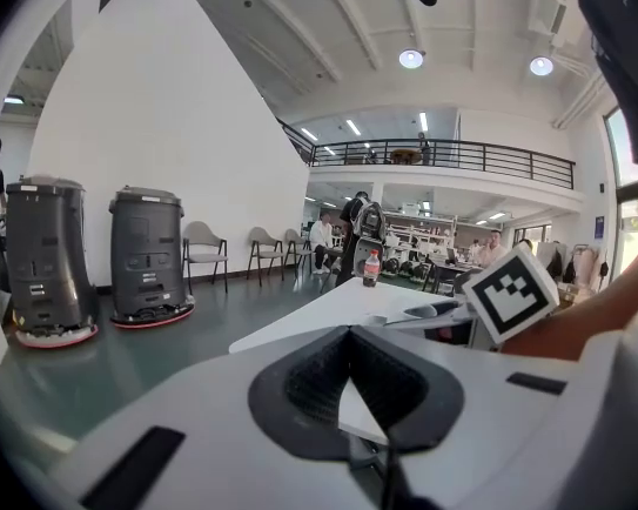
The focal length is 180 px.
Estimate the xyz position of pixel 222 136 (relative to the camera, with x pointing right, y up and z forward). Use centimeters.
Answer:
(-126.4, 145.7, 186.8)

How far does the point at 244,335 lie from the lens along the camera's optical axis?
4.552ft

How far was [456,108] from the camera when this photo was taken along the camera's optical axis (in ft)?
10.176

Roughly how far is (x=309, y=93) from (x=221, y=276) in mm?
6786

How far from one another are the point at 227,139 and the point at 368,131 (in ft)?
20.403

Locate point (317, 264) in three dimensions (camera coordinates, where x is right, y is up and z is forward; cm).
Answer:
(-2.5, -19.5, 343.8)

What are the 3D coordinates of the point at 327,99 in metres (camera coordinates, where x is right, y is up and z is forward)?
(0.130, 5.289, 4.781)

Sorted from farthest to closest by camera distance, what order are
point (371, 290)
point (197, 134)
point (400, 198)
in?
point (400, 198), point (197, 134), point (371, 290)

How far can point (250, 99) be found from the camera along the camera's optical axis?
1.942 m

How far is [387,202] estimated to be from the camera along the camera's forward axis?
17.779ft

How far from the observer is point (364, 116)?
5196mm

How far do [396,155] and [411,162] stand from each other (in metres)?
0.476

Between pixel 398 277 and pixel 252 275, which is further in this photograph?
pixel 398 277

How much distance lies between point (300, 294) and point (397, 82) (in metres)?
6.064

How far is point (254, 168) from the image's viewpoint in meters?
2.402

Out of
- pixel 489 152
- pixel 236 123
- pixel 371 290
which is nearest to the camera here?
pixel 371 290

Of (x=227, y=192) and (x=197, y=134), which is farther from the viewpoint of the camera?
(x=227, y=192)

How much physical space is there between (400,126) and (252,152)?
19.201 feet

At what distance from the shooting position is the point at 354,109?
443.0 centimetres

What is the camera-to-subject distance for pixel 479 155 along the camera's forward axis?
2.861 meters

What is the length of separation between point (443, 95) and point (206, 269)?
648.5 centimetres

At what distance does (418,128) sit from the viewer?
16.123ft

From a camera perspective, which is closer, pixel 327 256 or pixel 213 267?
pixel 213 267
